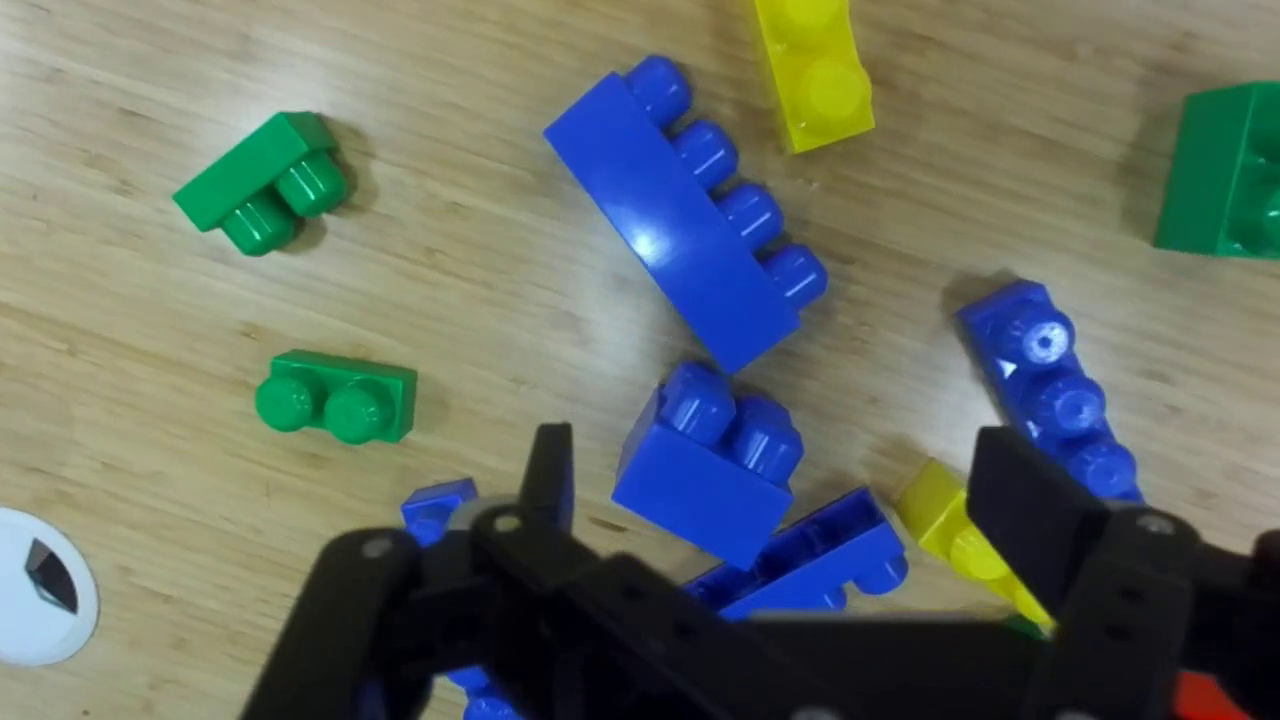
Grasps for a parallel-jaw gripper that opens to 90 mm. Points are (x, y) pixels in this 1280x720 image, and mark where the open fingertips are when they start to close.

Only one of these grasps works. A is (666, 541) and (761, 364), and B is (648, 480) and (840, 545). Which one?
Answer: A

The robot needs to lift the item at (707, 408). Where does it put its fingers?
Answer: [[622, 407], [799, 503]]

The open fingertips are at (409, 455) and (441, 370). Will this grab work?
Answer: No

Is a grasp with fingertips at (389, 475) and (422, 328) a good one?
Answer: Yes

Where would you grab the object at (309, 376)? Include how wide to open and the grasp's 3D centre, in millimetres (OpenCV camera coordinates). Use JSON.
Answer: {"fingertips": [[348, 453], [349, 326]], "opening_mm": 62, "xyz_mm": [-136, 13, 343]}

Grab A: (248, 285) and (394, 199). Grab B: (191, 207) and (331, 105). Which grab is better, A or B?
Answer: B

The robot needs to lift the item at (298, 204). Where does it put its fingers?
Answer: [[241, 132], [324, 246]]

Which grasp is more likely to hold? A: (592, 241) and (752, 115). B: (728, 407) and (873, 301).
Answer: A

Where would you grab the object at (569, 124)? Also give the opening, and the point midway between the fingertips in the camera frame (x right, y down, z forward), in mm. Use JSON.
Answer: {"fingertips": [[621, 269], [768, 155]], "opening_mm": 79, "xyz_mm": [23, -65, 315]}

